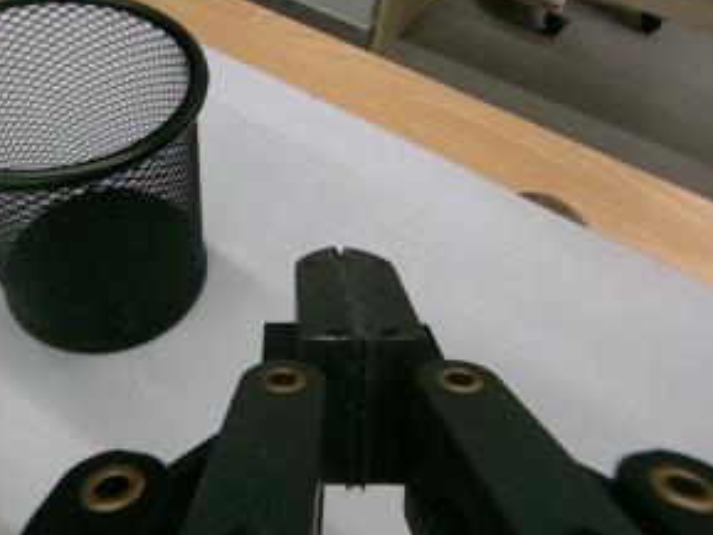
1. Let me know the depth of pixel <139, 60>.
0.175 m
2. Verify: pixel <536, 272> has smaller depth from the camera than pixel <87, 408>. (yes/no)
no
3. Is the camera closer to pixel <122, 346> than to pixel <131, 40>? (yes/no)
no
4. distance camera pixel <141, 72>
0.177 m
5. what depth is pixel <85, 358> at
0.196 m
